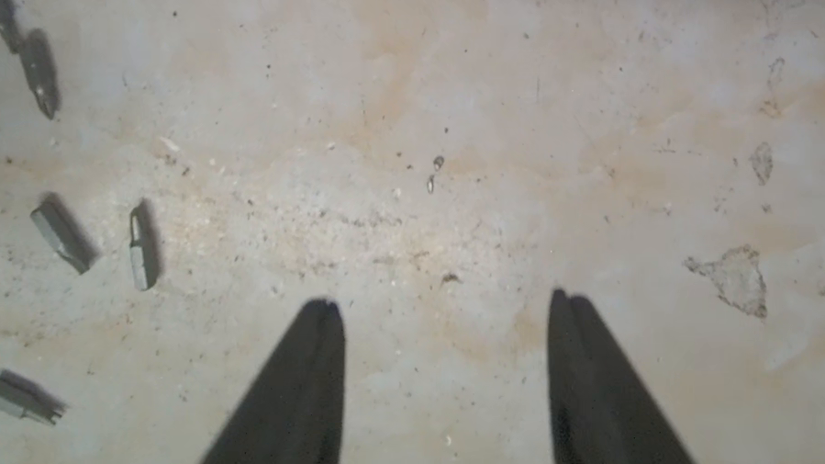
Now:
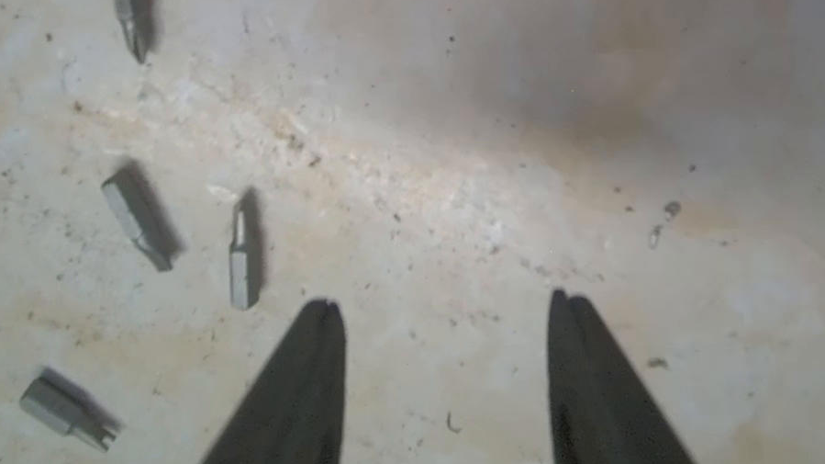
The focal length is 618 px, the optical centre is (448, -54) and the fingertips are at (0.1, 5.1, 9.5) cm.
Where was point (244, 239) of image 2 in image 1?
[139, 236]
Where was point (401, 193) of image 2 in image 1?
[250, 183]
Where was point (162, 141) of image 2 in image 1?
[74, 175]
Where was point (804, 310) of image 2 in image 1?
[542, 218]
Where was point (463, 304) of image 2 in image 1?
[307, 259]
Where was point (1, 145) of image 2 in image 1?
out of view
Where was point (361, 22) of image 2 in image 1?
[204, 65]
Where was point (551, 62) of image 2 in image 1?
[338, 72]
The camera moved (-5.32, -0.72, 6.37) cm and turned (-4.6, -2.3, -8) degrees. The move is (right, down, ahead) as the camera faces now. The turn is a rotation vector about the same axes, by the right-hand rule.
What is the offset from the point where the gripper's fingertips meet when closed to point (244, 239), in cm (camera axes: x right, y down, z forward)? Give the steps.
Match in image 1: (139, 236)
Lens distortion: small
Corrected for the turn = (139, 236) rotated by (4.6, 2.3, 8) degrees = (146, 132)
Shift in y = 132 − 239 = -107 px
Pixels from centre = 132 − (-54) = 186 px
Depth = (focal length × move down − pixels from centre × move ahead) ÷ shift = (618 × (-0.72) − 186 × 6.37) ÷ (-107) = (-444.96 − 1184.82) ÷ (-107) = -1629.78 ÷ (-107) = 15.2 cm
Right of the camera ≈ -5.0 cm
Down from the camera ≈ 6.6 cm
From the fingertips = (right, down, depth) − fingertips = (-5.0, 6.6, 15.2) − (0.1, 5.1, 9.5) = (-5.1, 1.5, 5.7) cm
Is that point where the fingertips would close? no
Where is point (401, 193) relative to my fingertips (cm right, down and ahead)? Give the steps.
Match in image 1: (250, 183)
Lens distortion: small
Corrected for the turn = (250, 183) rotated by (4.6, 2.3, 8) degrees = (255, 99)
Shift in x = 255 − 401 = -146 px
Pixels from centre = 255 − 448 = -193 px
Depth = (focal length × move right − pixels from centre × move ahead) ÷ shift = (618 × (-5.32) − (-193) × 6.37) ÷ (-146) = (-3287.76 − (-1229.41)) ÷ (-146) = -2058.35 ÷ (-146) = 14.1 cm
Right of the camera ≈ -1.1 cm
Down from the camera ≈ 5.2 cm
From the fingertips = (right, down, depth) − fingertips = (-1.1, 5.2, 14.1) − (0.1, 5.1, 9.5) = (-1.2, 0.1, 4.6) cm
Is that point where the fingertips would close? no
